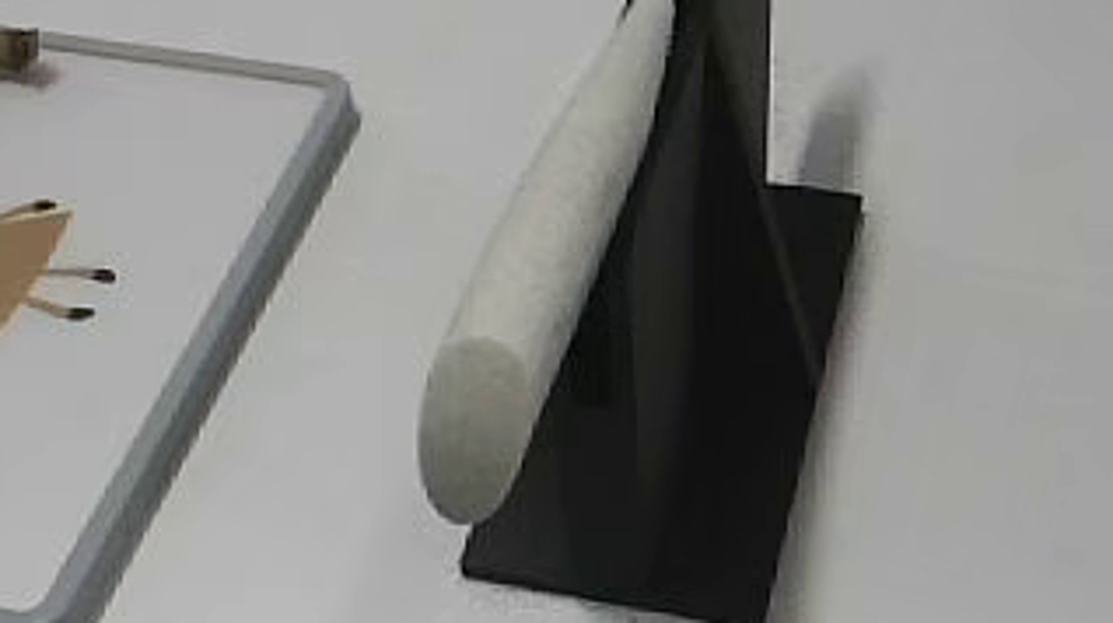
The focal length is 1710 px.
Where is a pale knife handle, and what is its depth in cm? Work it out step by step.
Location: (502, 355)
Opposite edges: (496, 231), (593, 269)
Size in the image = √((593 − 496)² + (269 − 231)²) = 104 px
Actual size ≈ 1.8 cm
Depth = focal length × actual size ÷ size in the image = 1710 × 1.8 ÷ 104 = 29.6 cm
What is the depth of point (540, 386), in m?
0.287
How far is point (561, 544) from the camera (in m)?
0.433
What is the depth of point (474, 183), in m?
0.528
